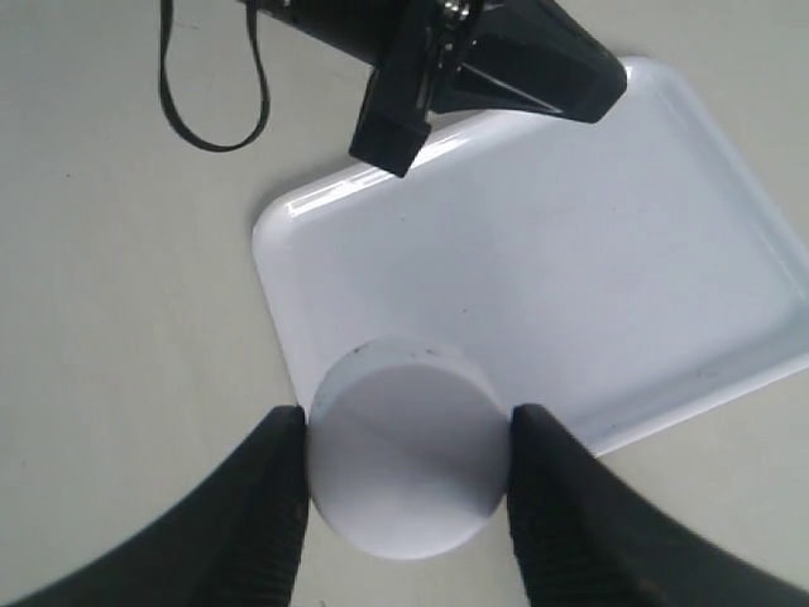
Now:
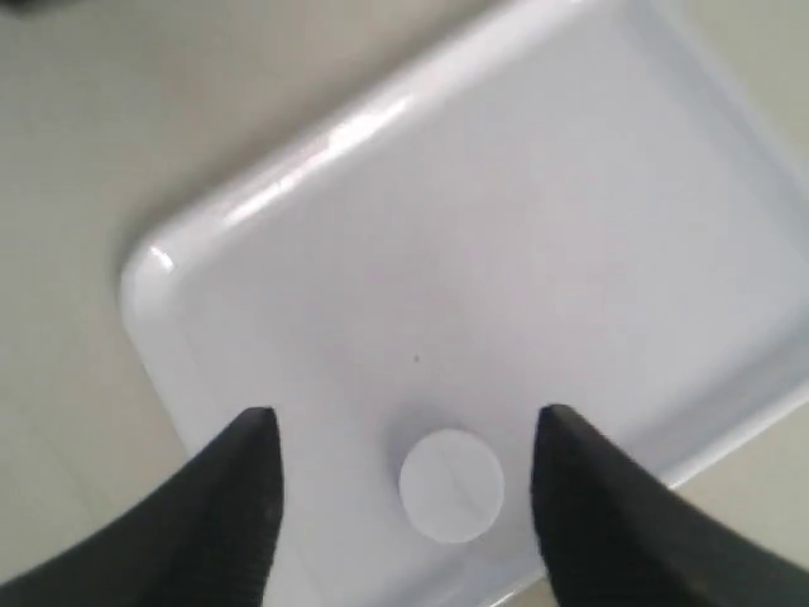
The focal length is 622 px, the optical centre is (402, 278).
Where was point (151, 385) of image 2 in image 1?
[264, 303]
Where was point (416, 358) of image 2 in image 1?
[465, 311]
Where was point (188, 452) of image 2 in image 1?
[285, 354]
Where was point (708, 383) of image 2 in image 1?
[687, 360]
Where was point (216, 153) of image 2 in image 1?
[339, 146]
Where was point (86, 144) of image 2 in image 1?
[245, 128]
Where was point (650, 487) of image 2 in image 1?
on the gripper
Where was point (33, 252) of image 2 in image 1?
[195, 198]
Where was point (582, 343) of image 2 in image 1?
[593, 317]
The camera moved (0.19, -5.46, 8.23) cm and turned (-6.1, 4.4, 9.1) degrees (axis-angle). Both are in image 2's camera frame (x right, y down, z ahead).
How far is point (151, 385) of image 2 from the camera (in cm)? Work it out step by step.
Match in image 1: (264, 303)
Lens distortion: small
Corrected for the turn = (264, 303) rotated by (6.1, -4.4, -9.1) degrees = (214, 263)
Disparity in y = 263 − 385 = -122 px
Pixels from centre = 263 − 278 = -15 px
Depth = (focal length × move down − pixels from centre × move ahead) ÷ disparity = (622 × (-5.46) − (-15) × 8.23) ÷ (-122) = (-3396.12 − (-123.45)) ÷ (-122) = -3272.67 ÷ (-122) = 26.8 cm
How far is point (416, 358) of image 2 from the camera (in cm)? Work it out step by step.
Match in image 1: (465, 311)
Lens distortion: small
Corrected for the turn = (465, 311) rotated by (6.1, -4.4, -9.1) degrees = (416, 238)
Disparity in y = 238 − 358 = -120 px
Pixels from centre = 238 − 278 = -40 px
Depth = (focal length × move down − pixels from centre × move ahead) ÷ disparity = (622 × (-5.46) − (-40) × 8.23) ÷ (-120) = (-3396.12 − (-329.2)) ÷ (-120) = -3066.92 ÷ (-120) = 25.6 cm
